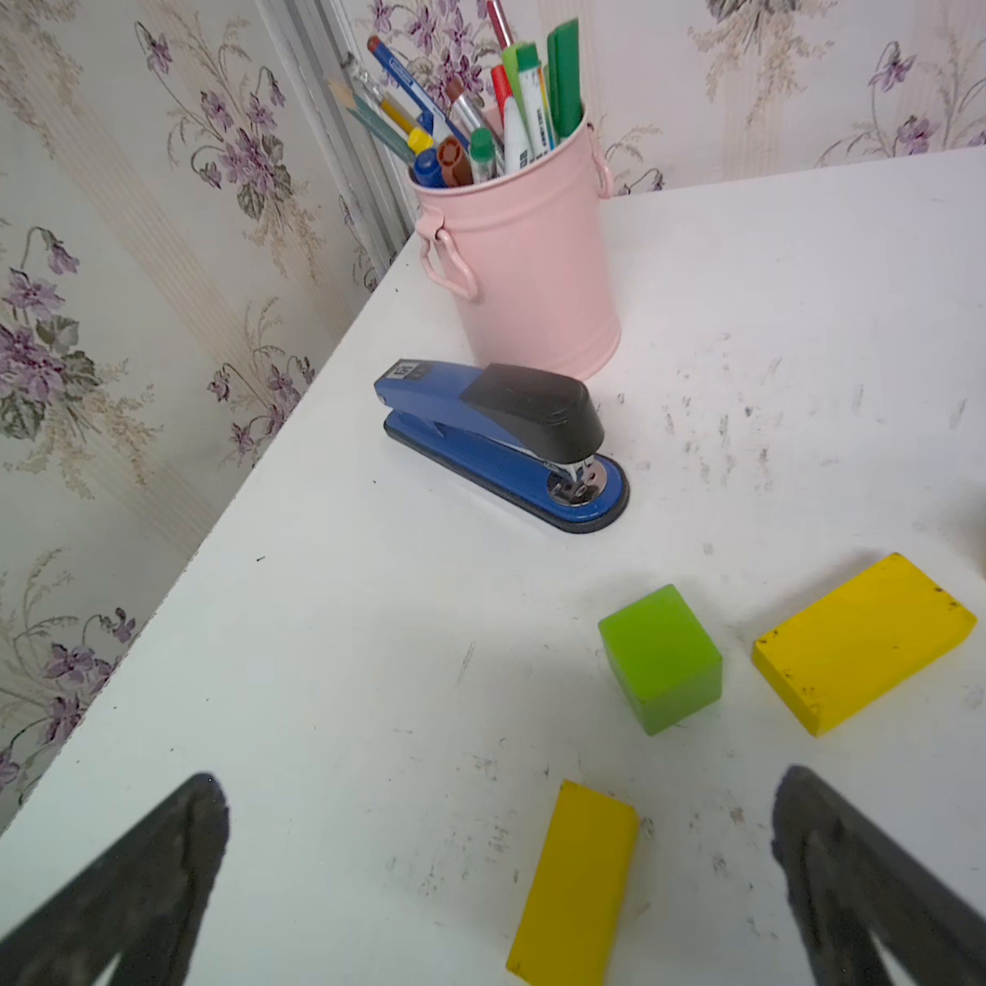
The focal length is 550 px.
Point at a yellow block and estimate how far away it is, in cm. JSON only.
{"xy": [576, 881], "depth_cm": 16.2}
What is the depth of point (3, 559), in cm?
28.9
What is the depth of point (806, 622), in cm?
18.6
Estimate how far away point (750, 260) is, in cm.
34.2
